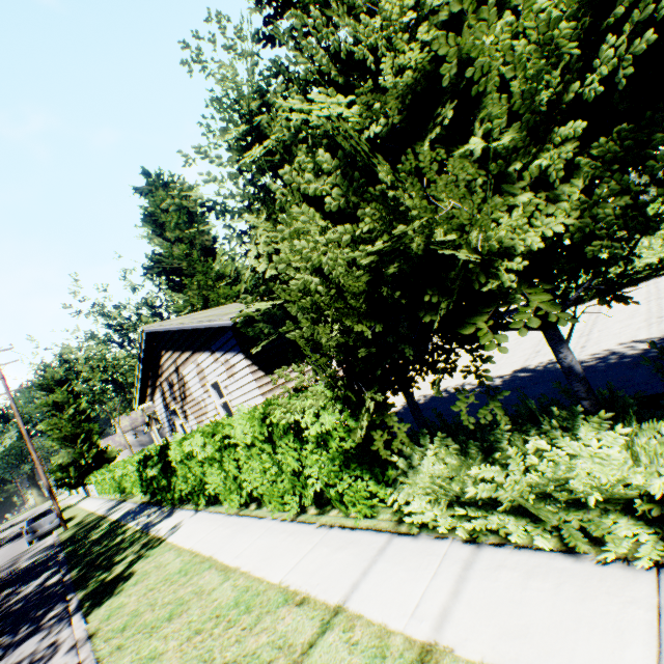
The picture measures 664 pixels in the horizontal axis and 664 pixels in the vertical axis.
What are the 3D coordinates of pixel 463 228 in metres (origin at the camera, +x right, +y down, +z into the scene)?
(1.14, -0.90, 2.88)

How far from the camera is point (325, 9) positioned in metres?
3.08

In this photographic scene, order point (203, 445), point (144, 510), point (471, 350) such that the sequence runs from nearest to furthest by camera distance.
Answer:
point (471, 350) < point (203, 445) < point (144, 510)

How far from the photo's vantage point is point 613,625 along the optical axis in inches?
89.5

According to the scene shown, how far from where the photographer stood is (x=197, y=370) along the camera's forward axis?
12.0 m

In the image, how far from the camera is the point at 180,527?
9258 mm

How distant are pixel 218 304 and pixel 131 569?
640 inches

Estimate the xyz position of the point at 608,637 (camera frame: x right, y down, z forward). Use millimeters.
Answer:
(1848, 2042, 2219)

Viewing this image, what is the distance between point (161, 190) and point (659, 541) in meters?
26.6

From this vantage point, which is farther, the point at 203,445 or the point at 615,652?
the point at 203,445

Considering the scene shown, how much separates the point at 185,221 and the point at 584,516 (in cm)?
562

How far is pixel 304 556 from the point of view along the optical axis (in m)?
4.89

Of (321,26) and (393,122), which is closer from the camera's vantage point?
(321,26)

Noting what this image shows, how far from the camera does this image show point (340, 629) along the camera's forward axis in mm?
3309

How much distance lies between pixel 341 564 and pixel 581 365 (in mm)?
6423

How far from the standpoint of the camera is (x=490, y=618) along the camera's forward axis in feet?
8.90

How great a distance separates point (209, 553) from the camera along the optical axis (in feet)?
21.7

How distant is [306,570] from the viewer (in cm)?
455

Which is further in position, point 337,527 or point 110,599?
point 110,599

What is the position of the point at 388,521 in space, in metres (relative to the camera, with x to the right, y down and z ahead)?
(0.81, 2.70, 4.73)

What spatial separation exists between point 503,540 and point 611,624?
1.16 m

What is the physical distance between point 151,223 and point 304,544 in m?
24.4

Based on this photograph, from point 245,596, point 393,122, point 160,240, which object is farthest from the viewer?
point 160,240
